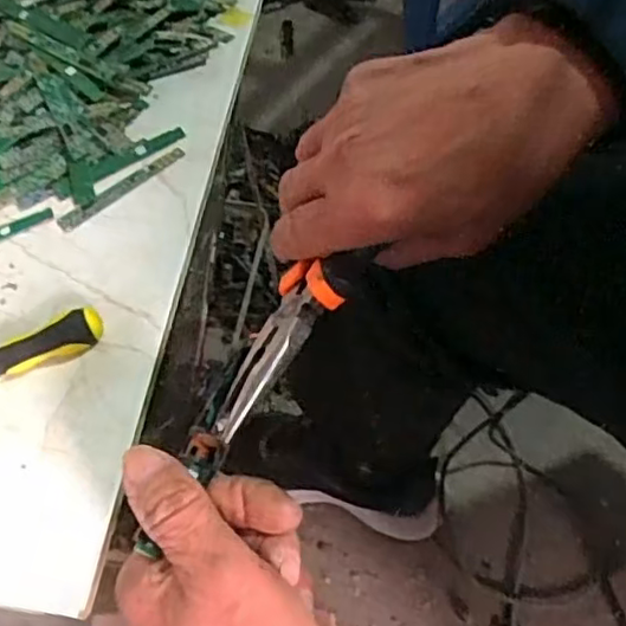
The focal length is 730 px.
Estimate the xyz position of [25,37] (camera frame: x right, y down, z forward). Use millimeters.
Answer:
(-212, -204, 517)

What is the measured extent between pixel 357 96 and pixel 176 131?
0.826 ft

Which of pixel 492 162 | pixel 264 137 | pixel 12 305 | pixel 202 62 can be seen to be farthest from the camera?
pixel 264 137

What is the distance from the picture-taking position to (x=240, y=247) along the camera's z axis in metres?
0.935

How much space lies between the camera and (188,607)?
0.774 feet

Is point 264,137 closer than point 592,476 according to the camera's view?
No

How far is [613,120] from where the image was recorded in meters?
0.265

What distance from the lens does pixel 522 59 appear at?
0.259 m

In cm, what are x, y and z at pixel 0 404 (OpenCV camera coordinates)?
(-17.5, 5.1, 40.1)

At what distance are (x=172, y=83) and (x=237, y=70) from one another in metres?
0.050

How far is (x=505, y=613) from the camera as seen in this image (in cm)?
72.7

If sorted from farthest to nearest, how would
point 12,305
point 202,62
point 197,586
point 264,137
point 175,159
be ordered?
point 264,137
point 202,62
point 175,159
point 12,305
point 197,586

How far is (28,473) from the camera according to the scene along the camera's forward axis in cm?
38.1

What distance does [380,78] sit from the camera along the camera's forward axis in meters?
0.287

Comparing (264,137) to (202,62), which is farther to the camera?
(264,137)

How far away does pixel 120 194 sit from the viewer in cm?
48.4

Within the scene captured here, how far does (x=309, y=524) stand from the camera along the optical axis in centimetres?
79.3

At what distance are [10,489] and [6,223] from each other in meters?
0.192

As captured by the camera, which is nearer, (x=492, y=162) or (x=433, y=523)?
(x=492, y=162)

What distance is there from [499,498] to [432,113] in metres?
0.595

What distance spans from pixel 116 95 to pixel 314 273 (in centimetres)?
29.3

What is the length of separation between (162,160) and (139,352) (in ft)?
0.497

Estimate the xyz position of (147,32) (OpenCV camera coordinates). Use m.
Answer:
(-0.125, -0.213, 0.539)
